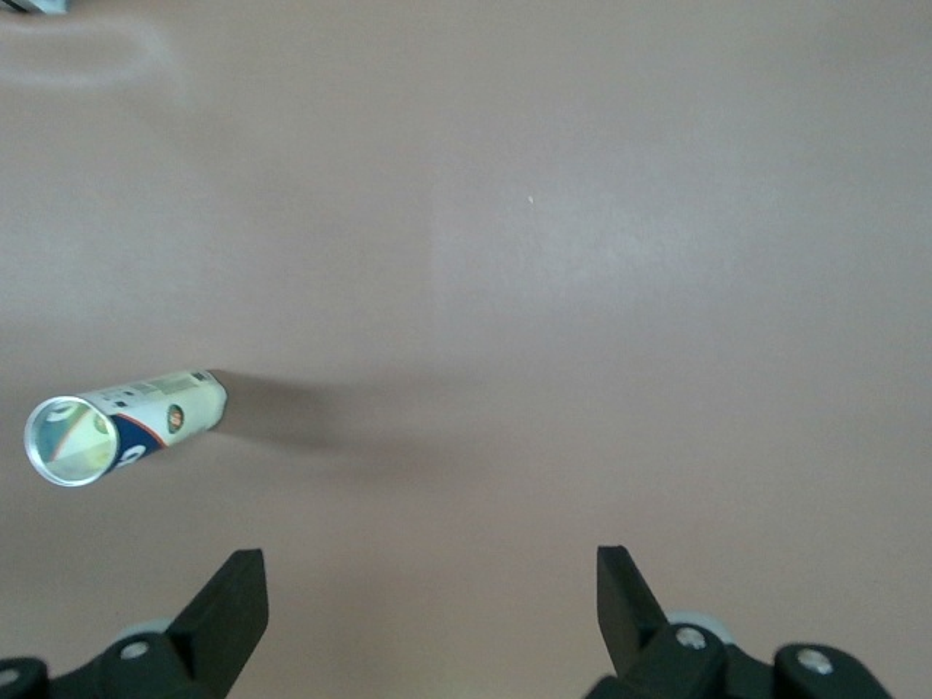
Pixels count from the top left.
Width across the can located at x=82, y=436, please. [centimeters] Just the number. 7.2
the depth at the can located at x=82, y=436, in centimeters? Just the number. 51.0
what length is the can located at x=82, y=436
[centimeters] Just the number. 19.1
